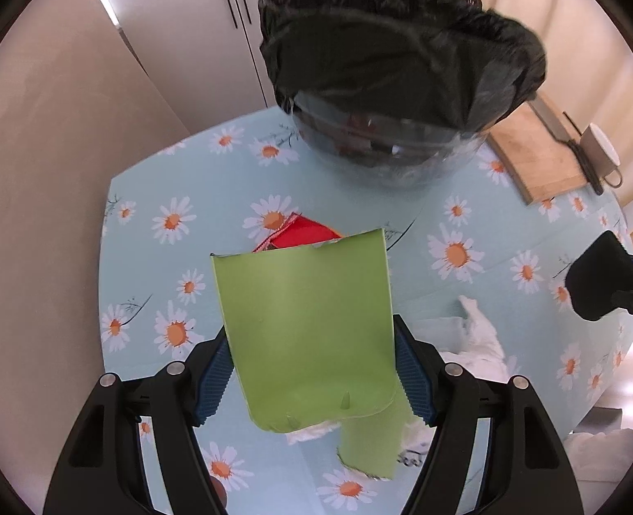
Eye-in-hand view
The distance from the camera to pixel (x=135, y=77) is 44 centimeters.
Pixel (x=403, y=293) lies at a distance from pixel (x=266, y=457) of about 21 centimeters.
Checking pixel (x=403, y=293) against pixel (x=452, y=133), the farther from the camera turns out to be pixel (x=403, y=293).
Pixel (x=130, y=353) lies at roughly 22 centimeters from the camera.
